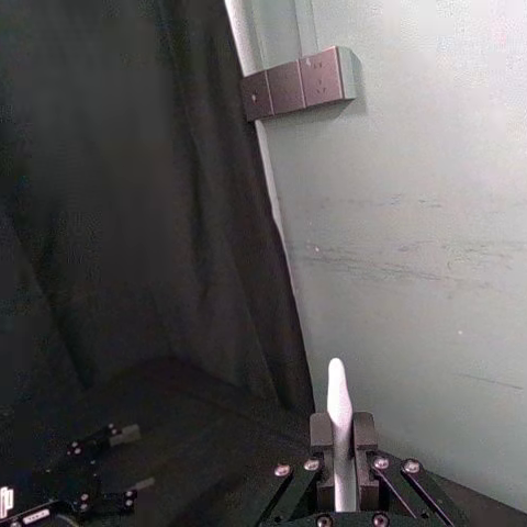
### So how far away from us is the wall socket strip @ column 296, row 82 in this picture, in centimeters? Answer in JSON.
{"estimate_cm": 80.4}

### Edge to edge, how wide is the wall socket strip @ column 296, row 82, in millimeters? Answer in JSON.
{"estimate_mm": 85}

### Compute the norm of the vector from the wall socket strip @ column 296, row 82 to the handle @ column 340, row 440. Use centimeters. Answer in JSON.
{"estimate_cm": 76.8}

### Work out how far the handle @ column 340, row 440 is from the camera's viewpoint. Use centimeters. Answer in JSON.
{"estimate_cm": 14.8}

